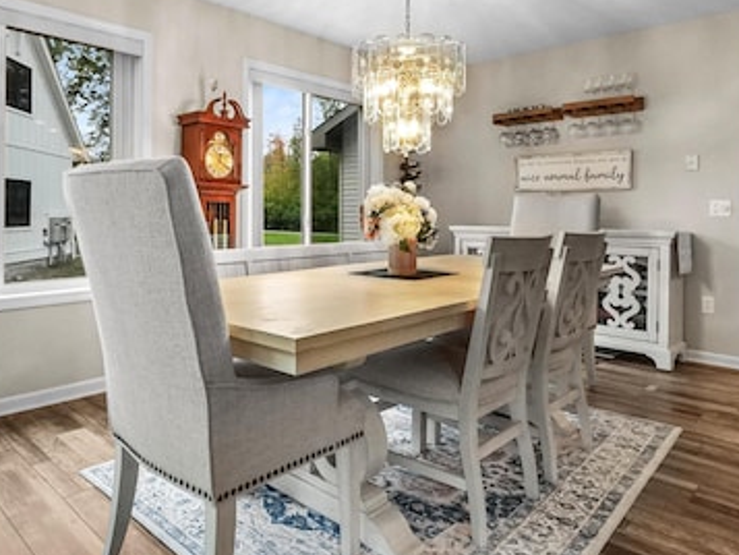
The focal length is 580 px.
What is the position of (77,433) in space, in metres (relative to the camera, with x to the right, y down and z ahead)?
(-1.38, 0.73, 2.68)

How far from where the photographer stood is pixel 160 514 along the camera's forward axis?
2030mm

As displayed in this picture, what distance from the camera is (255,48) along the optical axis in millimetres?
3983

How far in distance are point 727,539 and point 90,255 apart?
2.16 meters

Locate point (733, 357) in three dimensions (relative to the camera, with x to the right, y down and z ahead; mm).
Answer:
(2401, 502, 4312)

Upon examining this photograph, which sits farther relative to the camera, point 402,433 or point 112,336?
point 402,433

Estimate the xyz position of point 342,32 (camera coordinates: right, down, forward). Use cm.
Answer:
(-22, -191, 434)

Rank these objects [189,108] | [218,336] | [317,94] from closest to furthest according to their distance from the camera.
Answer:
1. [218,336]
2. [189,108]
3. [317,94]

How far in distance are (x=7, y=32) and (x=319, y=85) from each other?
2.35 metres

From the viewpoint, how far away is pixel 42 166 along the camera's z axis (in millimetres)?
3077

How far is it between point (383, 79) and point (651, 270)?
2.48 meters

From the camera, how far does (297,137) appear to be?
4.57 m

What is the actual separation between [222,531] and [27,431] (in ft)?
5.89

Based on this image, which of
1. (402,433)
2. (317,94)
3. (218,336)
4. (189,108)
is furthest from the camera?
(317,94)

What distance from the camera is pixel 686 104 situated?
4.31 meters

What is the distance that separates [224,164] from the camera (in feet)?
11.8

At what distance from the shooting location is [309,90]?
450 cm

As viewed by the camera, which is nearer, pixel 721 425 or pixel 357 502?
pixel 357 502

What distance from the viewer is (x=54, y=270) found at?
322cm

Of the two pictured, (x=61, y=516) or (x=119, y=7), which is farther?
(x=119, y=7)

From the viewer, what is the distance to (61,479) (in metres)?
2.24

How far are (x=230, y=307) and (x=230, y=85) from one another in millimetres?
2552

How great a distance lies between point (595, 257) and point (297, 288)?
1.22 meters
